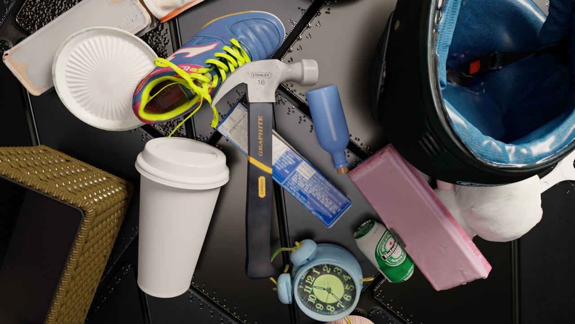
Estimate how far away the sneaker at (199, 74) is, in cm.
57.6
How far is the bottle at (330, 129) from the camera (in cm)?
61.8
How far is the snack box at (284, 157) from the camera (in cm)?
62.4
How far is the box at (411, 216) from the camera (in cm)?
61.2
